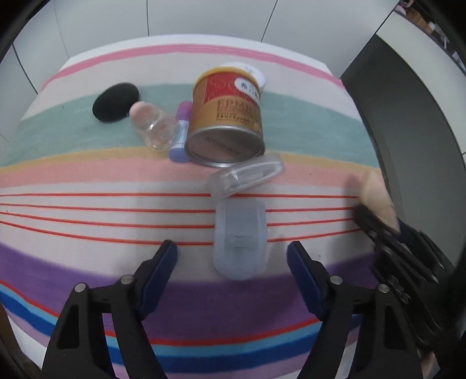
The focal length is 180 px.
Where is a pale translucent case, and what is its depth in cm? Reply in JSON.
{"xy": [240, 236], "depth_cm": 12.7}
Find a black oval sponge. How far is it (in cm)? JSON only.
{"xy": [115, 102], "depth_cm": 13.8}
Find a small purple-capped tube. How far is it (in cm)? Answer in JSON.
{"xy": [181, 131], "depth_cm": 13.0}
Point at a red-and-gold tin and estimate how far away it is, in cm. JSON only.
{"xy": [227, 122], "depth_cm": 10.1}
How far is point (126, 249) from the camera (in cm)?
11.1
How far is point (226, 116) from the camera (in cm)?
10.1
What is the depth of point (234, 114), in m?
0.10
